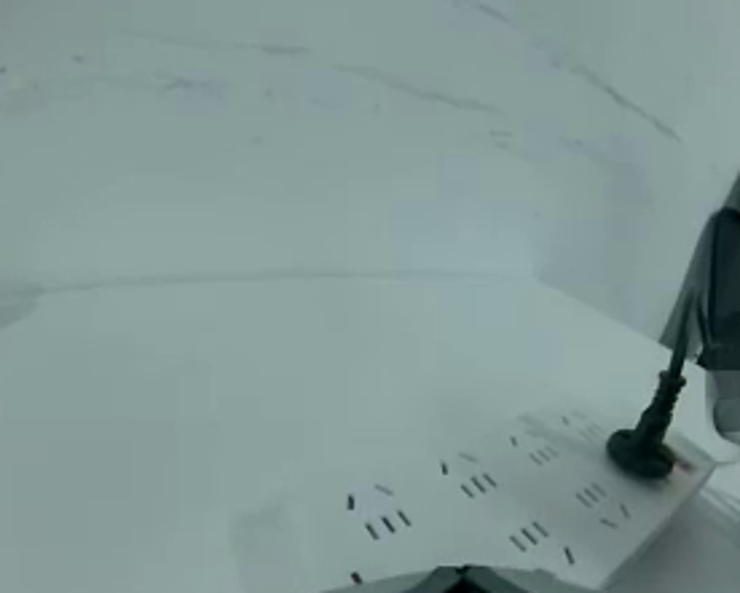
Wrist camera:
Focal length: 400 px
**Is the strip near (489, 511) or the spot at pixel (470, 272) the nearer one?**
strip near (489, 511)

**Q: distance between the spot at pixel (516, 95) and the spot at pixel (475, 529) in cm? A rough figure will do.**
49

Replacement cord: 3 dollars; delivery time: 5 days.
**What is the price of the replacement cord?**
The replacement cord costs 3 dollars.

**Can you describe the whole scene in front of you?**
A white power strip lies on a pale surface with a black plug in the socket at its right end. Behind it are pale walls with dark scuff marks, and a dark object is partly visible at the right edge. The whole view has a dim, greenish tint.

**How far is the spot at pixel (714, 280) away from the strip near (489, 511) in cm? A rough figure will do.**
112

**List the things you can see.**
White power strip, black plug with cord, white surface, scuffed wall

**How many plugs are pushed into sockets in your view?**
One

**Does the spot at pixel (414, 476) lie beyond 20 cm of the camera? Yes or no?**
no

